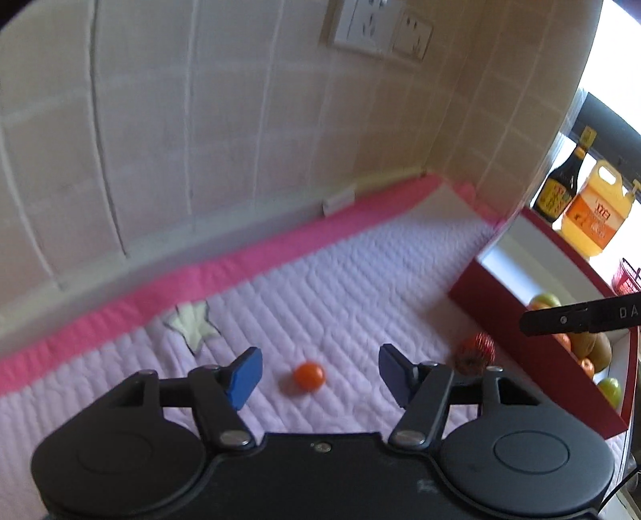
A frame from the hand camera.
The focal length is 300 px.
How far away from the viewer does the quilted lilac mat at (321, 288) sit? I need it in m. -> 0.282
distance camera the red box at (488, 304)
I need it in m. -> 0.280
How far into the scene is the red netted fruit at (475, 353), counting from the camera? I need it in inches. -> 9.3
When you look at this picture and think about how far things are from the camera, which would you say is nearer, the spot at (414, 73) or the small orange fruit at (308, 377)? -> small orange fruit at (308, 377)
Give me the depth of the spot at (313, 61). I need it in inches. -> 8.9
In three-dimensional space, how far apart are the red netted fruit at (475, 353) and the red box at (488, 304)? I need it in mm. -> 73
